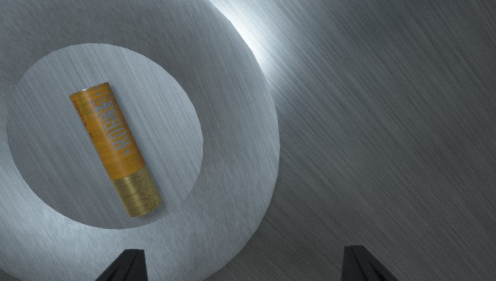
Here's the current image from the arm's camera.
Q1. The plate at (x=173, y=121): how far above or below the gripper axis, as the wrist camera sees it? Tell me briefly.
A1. The plate is 20 mm up.

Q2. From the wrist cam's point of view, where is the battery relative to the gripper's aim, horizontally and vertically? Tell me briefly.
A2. You'd go 59 mm to the left and 12 mm up.

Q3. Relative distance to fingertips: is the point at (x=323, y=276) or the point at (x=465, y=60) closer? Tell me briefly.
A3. It's the point at (x=323, y=276).

